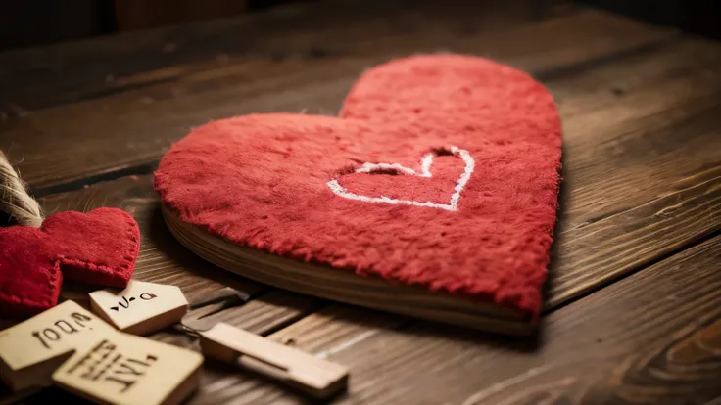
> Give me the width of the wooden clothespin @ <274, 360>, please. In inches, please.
0.5
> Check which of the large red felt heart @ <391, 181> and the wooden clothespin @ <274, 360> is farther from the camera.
large red felt heart
